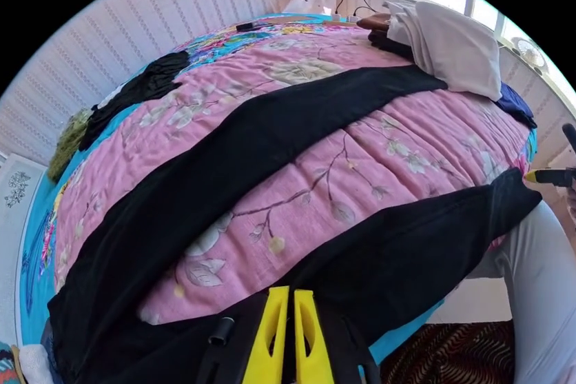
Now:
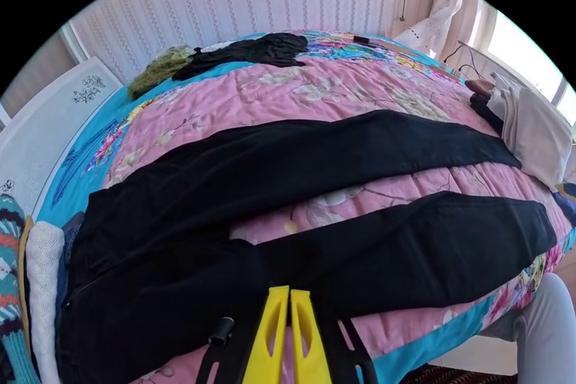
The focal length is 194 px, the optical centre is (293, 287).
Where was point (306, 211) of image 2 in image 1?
[185, 268]
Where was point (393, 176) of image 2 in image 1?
[267, 179]
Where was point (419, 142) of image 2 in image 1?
[297, 116]
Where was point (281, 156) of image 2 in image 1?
[146, 225]
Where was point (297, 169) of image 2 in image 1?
[162, 232]
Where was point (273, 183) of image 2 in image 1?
[146, 258]
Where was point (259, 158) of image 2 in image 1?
[129, 238]
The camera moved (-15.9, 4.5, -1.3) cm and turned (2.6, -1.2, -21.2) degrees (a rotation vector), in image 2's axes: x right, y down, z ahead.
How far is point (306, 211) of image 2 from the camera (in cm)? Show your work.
Match in image 1: (185, 268)
Lens distortion: too large to triangulate
Depth by eye ~ 28.5 cm
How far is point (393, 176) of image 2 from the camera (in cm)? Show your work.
Match in image 1: (267, 179)
Lens distortion: too large to triangulate
Depth by eye ~ 29.7 cm
